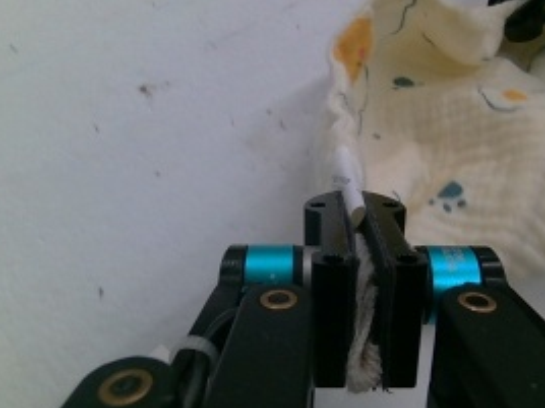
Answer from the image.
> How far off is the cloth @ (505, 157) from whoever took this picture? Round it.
Roughly 15 centimetres from the viewpoint.
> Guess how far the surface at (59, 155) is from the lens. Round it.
The camera is 17 centimetres from the surface at (59, 155).
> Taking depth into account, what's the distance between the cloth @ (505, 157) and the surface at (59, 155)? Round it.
Looks like 16 centimetres.
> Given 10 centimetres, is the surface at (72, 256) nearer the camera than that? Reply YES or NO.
NO
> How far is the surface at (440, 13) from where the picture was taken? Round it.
The depth is 17 centimetres.
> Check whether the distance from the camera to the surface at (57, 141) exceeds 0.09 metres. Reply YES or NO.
YES
